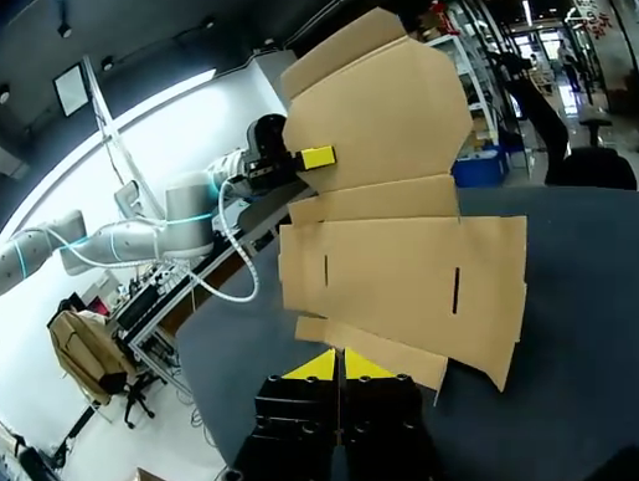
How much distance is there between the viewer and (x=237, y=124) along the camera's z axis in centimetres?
334.8

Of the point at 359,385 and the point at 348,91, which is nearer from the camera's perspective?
the point at 359,385

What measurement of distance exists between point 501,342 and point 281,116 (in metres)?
0.399

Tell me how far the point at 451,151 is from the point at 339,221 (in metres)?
0.173

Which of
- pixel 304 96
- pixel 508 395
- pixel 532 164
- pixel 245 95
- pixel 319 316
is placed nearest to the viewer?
pixel 508 395

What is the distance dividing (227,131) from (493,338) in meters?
3.779

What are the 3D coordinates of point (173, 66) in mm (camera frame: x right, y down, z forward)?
(-2024, -2374, 2541)

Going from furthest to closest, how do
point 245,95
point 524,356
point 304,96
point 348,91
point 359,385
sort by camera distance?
point 245,95 → point 304,96 → point 348,91 → point 524,356 → point 359,385

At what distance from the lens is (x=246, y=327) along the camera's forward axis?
503 millimetres

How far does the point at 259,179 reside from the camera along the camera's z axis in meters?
0.388

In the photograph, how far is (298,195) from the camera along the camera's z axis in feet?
7.445

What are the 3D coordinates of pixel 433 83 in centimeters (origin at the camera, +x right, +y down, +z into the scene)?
(9.4, -13.8, 18.1)

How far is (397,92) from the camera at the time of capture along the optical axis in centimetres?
21.1

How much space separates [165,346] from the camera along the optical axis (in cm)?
215.0

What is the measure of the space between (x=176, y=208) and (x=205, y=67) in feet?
11.974

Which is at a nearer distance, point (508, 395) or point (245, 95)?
point (508, 395)

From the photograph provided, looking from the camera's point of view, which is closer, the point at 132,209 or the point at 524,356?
the point at 524,356

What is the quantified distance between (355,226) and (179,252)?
339mm

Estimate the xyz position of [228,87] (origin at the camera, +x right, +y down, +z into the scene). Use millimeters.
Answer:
(-1367, -2256, 3222)

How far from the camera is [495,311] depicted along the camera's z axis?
176mm

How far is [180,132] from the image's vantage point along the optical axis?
2.901 metres

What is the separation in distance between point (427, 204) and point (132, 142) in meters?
3.613

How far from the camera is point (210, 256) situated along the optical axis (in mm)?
1398
